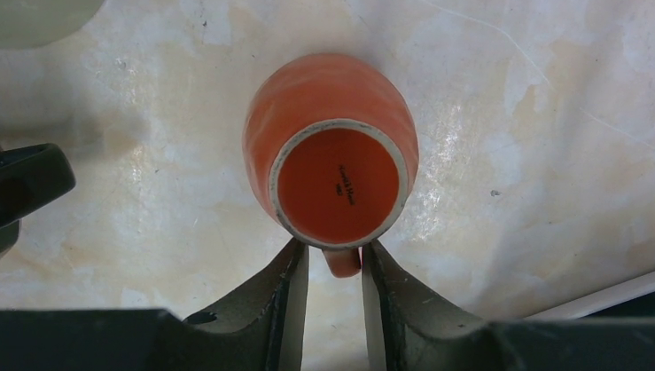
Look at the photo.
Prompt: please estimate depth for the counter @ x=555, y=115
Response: 15.6 centimetres.

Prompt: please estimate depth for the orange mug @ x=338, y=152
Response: 10.8 centimetres.

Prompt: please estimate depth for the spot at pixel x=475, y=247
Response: 17.6 centimetres.

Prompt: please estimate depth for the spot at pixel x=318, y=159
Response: 10.8 centimetres.

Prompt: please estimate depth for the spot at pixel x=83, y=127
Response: 14.9 centimetres.

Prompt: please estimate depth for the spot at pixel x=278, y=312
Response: 7.7 centimetres.

